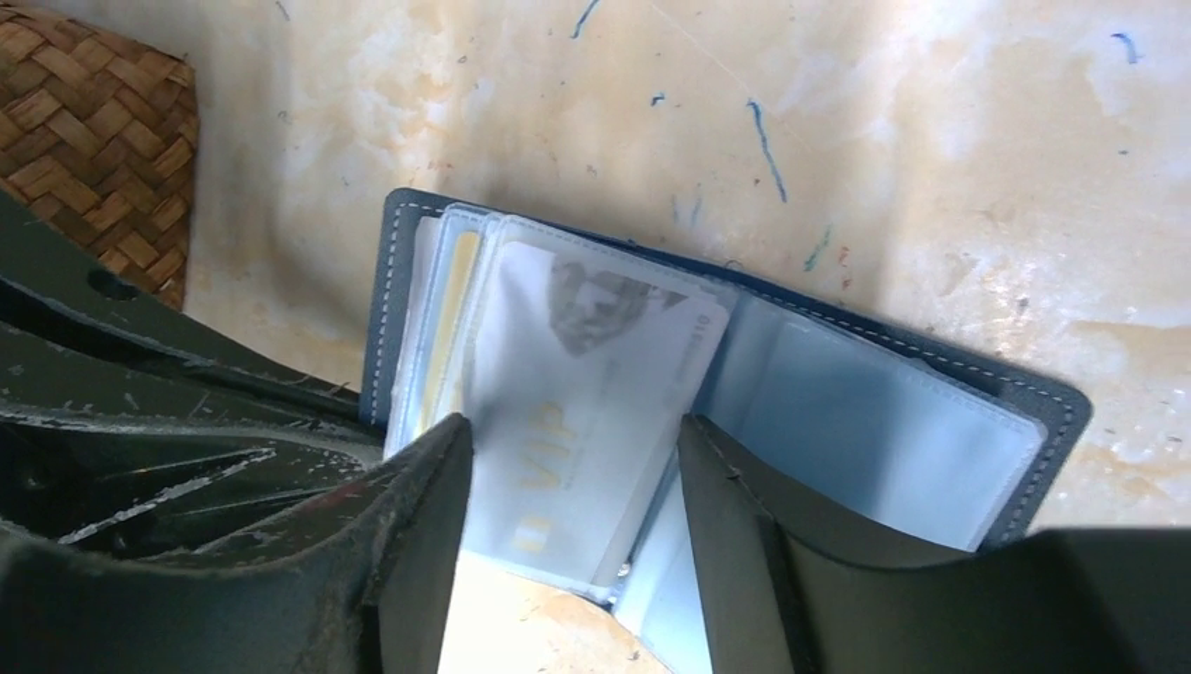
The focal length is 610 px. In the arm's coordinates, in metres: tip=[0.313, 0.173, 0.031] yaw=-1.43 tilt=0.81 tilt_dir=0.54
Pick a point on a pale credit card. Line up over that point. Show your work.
Pale credit card: pixel (593, 330)
Where the gripper would land: (579, 424)
Offset right in the image ~ 0.007 m
Offset up in the image ~ 0.024 m
Image right, in the arm's axes = (cos(yaw), sin(yaw)) = (cos(-1.43), sin(-1.43)) = (0.140, -0.990)
Image up, in the arm's axes = (-sin(yaw), cos(yaw)) = (0.990, 0.140)
Move = offset right * image right + offset up * image up = 0.007 * (0.140, -0.990) + 0.024 * (0.990, 0.140) = (0.025, -0.004) m
Target = tip + move = (0.313, 0.173) + (0.025, -0.004) = (0.338, 0.169) m
Length of the move = sqrt(0.025**2 + (-0.004)**2) = 0.025 m
Lined up before moving (within 0.02 m)? 0.025 >= 0.02, so no
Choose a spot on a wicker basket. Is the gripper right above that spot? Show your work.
Wicker basket: pixel (97, 94)
Where the gripper would land: (579, 424)
Offset right in the image ~ -0.142 m
Offset up in the image ~ 0.087 m
Image right, in the arm's axes = (cos(yaw), sin(yaw)) = (cos(-1.43), sin(-1.43)) = (0.140, -0.990)
Image up, in the arm's axes = (-sin(yaw), cos(yaw)) = (0.990, 0.140)
Move = offset right * image right + offset up * image up = -0.142 * (0.140, -0.990) + 0.087 * (0.990, 0.140) = (0.066, 0.153) m
Target = tip + move = (0.313, 0.173) + (0.066, 0.153) = (0.379, 0.326) m
Length of the move = sqrt(0.066**2 + 0.153**2) = 0.167 m
Lined up (within 0.02 m)? 0.167 >= 0.02, so no
